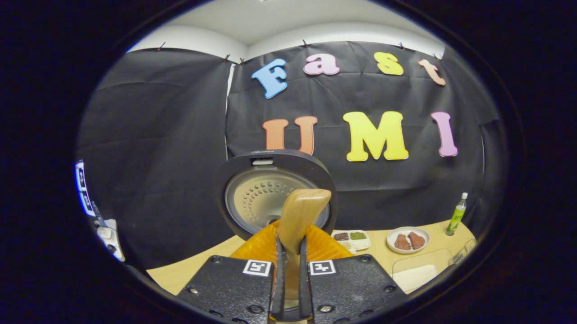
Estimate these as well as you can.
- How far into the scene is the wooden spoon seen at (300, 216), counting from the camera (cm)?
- 9.8 cm
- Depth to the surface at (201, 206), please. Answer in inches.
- 26.9 in
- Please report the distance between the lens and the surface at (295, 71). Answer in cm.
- 76.9 cm
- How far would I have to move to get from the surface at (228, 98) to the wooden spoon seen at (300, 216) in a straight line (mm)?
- 1086 mm
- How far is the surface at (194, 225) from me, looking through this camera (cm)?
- 62.2 cm
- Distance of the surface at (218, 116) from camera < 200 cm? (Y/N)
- Y
